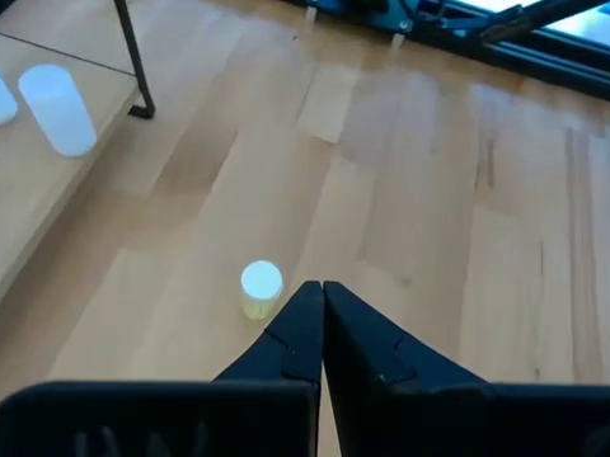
**What's the white cap at 261,278's width?**
2.5 cm

**How much distance separates the camera from the white cap at 261,278?**
26.5 cm

